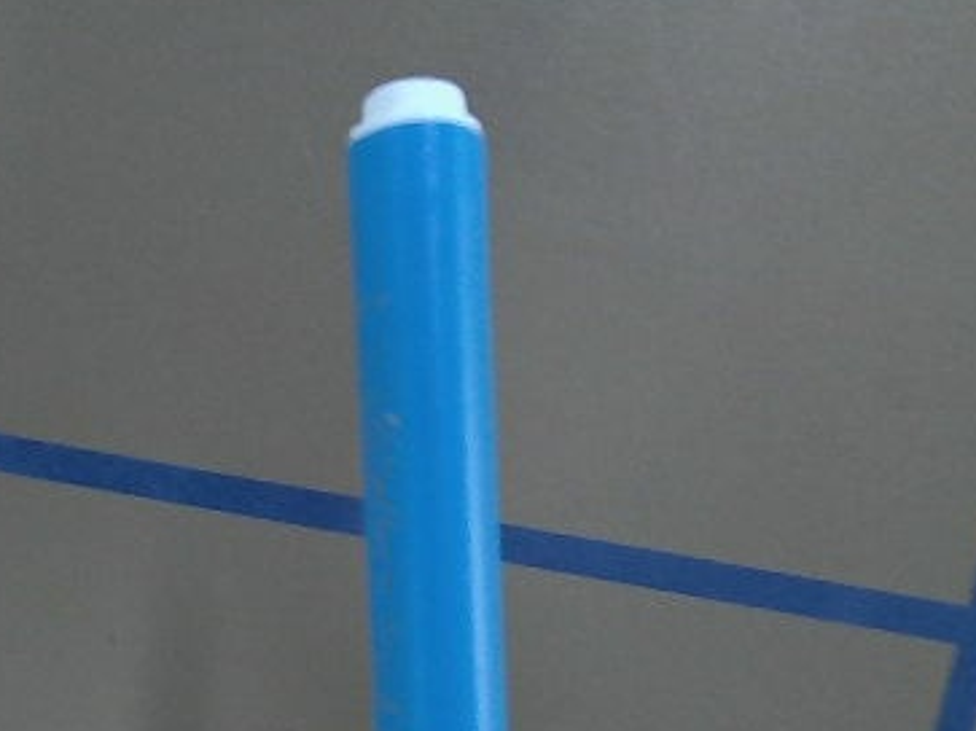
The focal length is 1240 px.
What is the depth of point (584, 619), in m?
0.34
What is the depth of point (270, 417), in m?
0.34
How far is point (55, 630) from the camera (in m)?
0.35
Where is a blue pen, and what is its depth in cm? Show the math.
Pixel: (418, 151)
Opposite edges: (376, 636), (502, 631)
Size in the image = √((502 - 376)² + (636 - 631)²) = 126 px
True size ≈ 1.3 cm
Distance = focal length · true size / size in the image = 1240 · 1.3 / 126 = 12.8 cm
